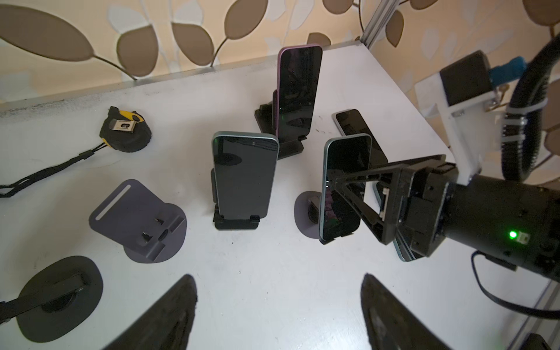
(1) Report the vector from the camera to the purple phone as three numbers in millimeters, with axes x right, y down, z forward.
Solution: (31, -122, 308)
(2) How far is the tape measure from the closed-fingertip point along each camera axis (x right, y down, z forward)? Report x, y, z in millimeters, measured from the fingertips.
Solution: (-245, -115, 216)
